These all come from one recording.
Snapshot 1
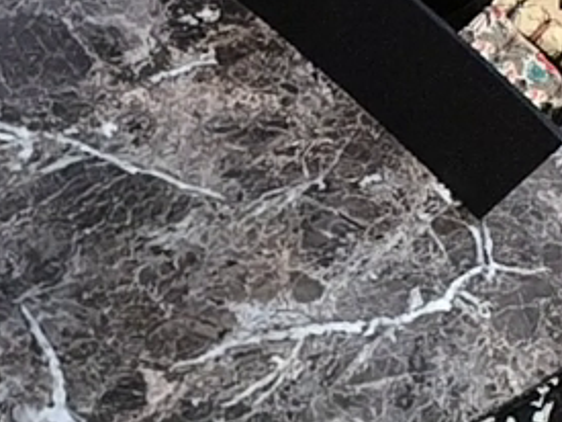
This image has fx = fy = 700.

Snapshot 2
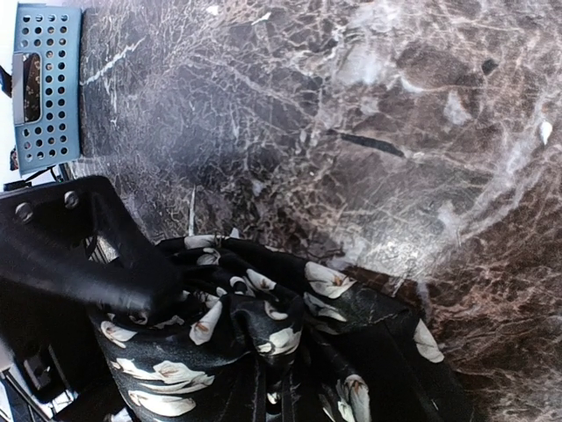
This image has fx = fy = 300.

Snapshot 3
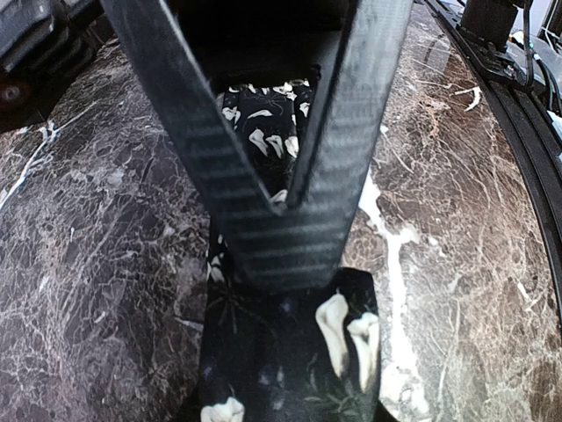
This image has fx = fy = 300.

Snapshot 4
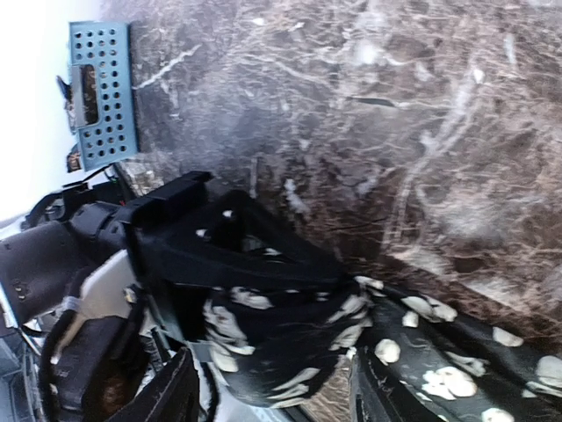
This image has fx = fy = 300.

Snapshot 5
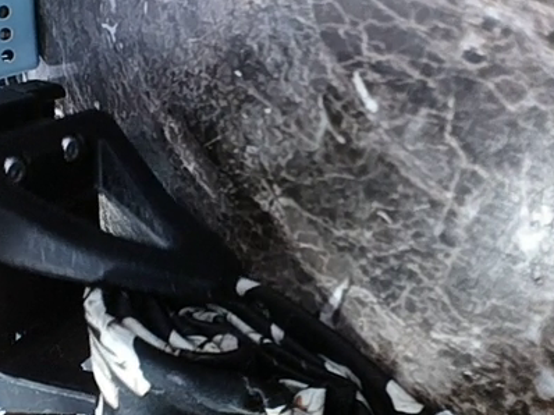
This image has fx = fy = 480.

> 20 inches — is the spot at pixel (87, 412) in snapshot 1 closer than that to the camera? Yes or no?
yes
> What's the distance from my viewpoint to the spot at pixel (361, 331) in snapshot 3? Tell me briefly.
2.4 inches from the camera.
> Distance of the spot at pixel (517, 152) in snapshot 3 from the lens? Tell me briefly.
Depth: 6.4 inches.
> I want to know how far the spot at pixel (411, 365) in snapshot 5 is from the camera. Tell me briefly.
The spot at pixel (411, 365) in snapshot 5 sits about 3.0 inches away.
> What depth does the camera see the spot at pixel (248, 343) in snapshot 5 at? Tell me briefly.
The camera is 3.7 inches from the spot at pixel (248, 343) in snapshot 5.
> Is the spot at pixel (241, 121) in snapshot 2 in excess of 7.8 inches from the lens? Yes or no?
no
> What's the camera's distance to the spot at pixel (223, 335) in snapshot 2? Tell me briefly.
The camera is 3.0 inches from the spot at pixel (223, 335) in snapshot 2.
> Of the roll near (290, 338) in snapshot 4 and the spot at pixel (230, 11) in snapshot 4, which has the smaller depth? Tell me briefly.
The roll near (290, 338) in snapshot 4 is closer.
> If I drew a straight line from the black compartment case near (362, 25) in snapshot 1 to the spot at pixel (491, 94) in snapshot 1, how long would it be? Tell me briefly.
Best guess: 3.1 inches.
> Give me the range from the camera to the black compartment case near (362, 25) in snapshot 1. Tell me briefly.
Roughly 14.4 inches.
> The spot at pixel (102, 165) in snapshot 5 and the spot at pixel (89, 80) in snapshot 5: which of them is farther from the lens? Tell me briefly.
the spot at pixel (89, 80) in snapshot 5
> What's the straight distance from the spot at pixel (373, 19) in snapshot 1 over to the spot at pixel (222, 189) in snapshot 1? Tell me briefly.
My estimate is 4.9 inches.
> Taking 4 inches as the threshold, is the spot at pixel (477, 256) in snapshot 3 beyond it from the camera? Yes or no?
yes
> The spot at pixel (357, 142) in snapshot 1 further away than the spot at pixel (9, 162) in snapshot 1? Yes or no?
yes
